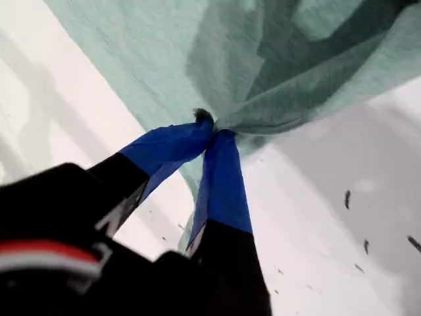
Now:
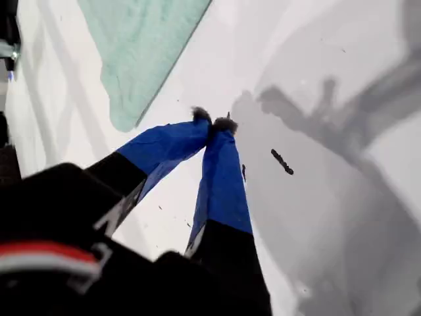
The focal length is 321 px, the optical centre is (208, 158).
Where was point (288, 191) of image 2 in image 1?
[411, 257]
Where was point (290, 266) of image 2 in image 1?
[401, 306]
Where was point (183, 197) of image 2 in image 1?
[266, 242]
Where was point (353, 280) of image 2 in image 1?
out of view
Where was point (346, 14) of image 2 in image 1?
out of view
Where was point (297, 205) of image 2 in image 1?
[419, 268]
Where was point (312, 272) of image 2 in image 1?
out of view
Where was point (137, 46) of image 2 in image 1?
[199, 99]
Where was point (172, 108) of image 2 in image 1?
[253, 166]
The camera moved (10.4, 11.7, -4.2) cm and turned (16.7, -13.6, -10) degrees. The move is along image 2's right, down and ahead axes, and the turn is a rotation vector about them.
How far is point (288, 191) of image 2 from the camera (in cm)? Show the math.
Match in image 1: (411, 257)
Lens distortion: small
Corrected for the turn = (411, 257) rotated by (-16.7, 13.6, 10) degrees = (557, 476)
Shift in y = 476 - 191 = 285 px
Pixels from centre = 476 - 158 = 318 px
Depth = (focal length * move down - pixels from centre * move ahead) / shift = (321 * 11.7 - 318 * (-4.2)) / 285 = (3755.7 - (-1335.6)) / 285 = 5091.3 / 285 = 17.9 cm
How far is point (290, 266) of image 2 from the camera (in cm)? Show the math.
Match in image 1: (401, 306)
Lens distortion: small
Corrected for the turn = (401, 306) rotated by (-16.7, 13.6, 10) degrees = (545, 560)
Shift in y = 560 - 266 = 294 px
Pixels from centre = 560 - 158 = 402 px
Depth = (focal length * move down - pixels from centre * move ahead) / shift = (321 * 11.7 - 402 * (-4.2)) / 294 = (3755.7 - (-1688.4)) / 294 = 5444.1 / 294 = 18.5 cm
